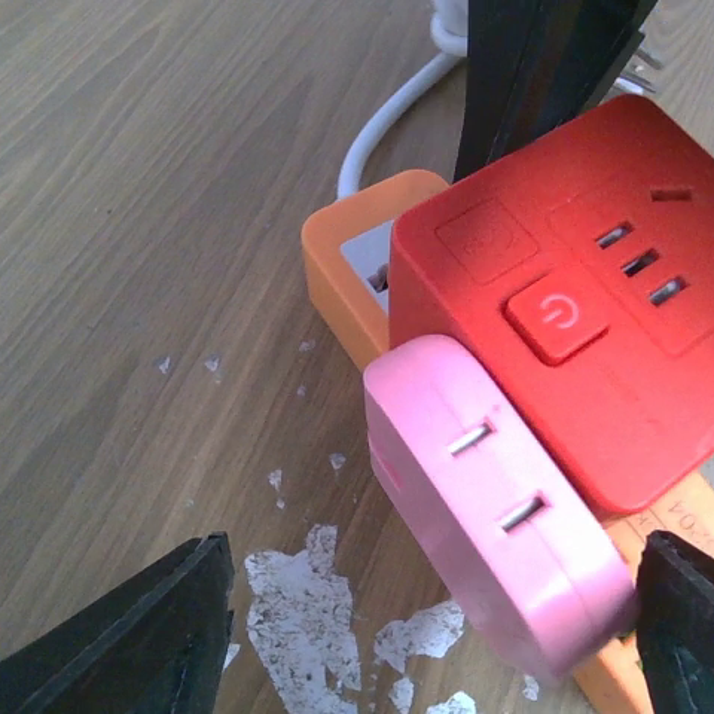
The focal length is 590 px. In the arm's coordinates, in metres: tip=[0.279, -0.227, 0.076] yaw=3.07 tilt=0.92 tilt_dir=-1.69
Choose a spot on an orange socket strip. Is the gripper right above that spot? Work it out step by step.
Orange socket strip: at (692, 512)
Going straight down, the gripper lands at: (432, 572)
Error right in the picture ~ 0.061 m
Error up in the picture ~ 0.016 m
Picture right, in the arm's axes = (cos(yaw), sin(yaw)) = (cos(3.07), sin(3.07)) = (-0.997, 0.072)
Picture up, in the arm's axes = (-sin(yaw), cos(yaw)) = (-0.072, -0.997)
Move = error right * picture right + error up * picture up = 0.061 * (-0.997, 0.072) + 0.016 * (-0.072, -0.997) = (-0.062, -0.012) m
Target = tip + move = (0.279, -0.227) + (-0.062, -0.012) = (0.217, -0.239) m
Length of the move = sqrt((-0.062)**2 + (-0.012)**2) = 0.063 m
Lined up (within 0.02 m)? 0.063 >= 0.02, so no
